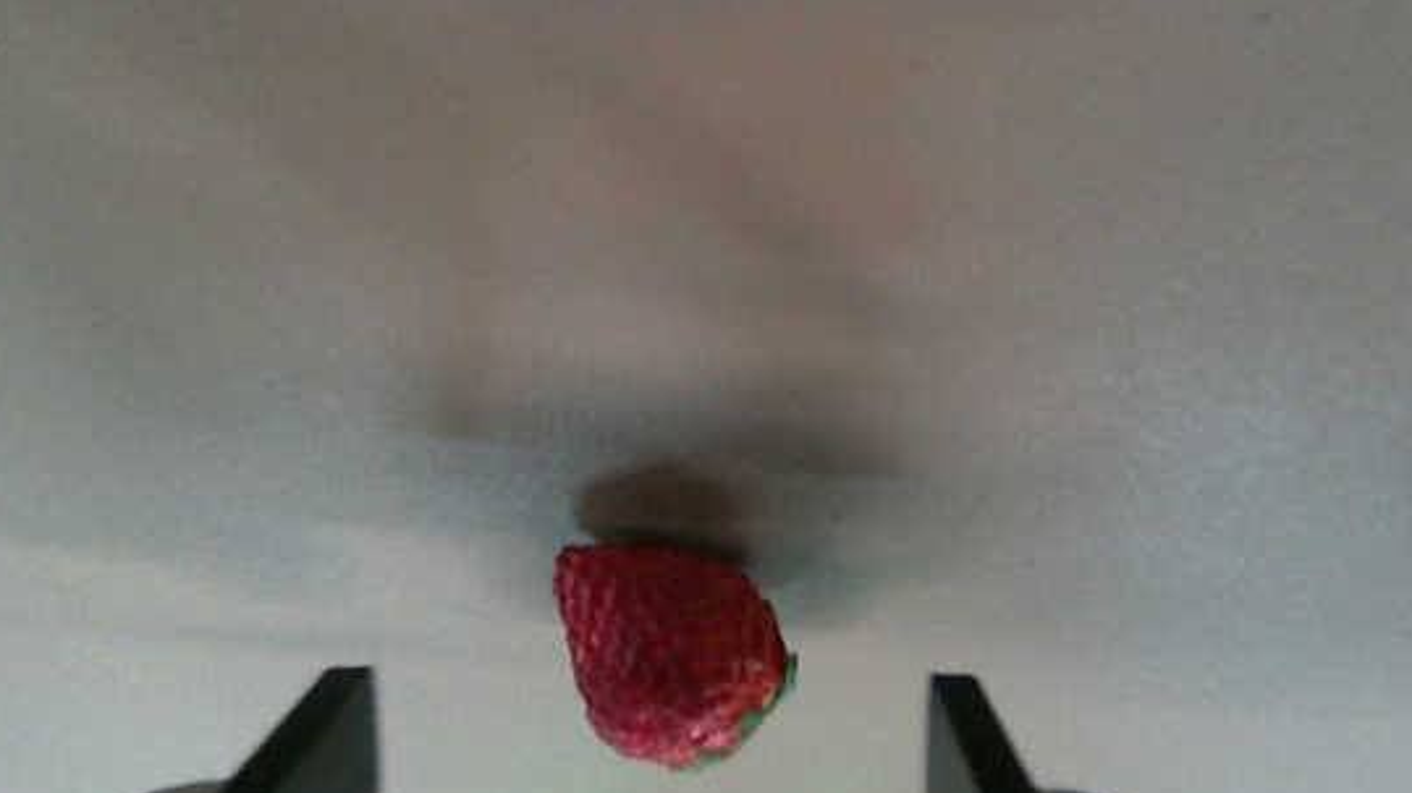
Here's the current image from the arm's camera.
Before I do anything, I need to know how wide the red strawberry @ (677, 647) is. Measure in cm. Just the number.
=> 3.2
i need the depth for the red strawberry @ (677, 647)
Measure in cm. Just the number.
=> 14.8
